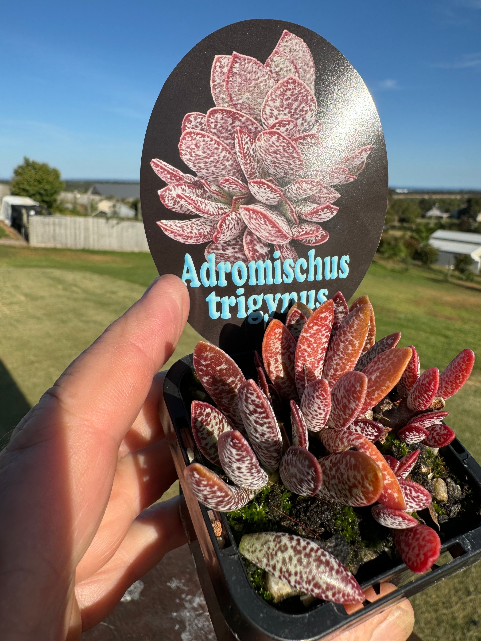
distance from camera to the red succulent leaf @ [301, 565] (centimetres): 12.3
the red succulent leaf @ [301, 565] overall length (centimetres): 3.5
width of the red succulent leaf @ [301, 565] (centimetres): 1.3
